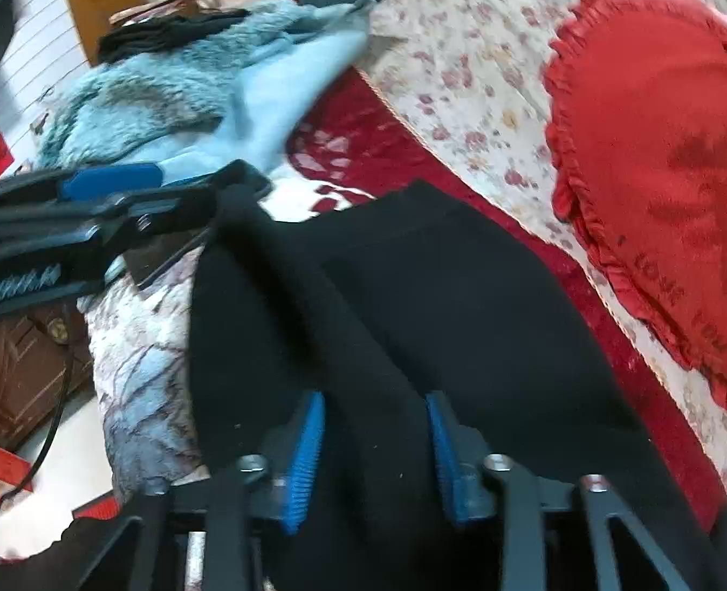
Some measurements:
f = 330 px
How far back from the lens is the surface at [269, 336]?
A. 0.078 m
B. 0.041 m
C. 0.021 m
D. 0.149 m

D. 0.149 m

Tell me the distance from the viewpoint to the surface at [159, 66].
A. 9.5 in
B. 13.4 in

A. 9.5 in

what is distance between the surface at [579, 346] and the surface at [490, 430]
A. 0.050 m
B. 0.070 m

B. 0.070 m

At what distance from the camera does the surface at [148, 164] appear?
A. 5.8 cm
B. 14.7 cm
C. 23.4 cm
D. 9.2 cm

B. 14.7 cm

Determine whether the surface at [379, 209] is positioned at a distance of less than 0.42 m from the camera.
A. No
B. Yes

B. Yes

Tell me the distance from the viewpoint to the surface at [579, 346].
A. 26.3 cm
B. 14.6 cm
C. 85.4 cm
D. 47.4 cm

B. 14.6 cm

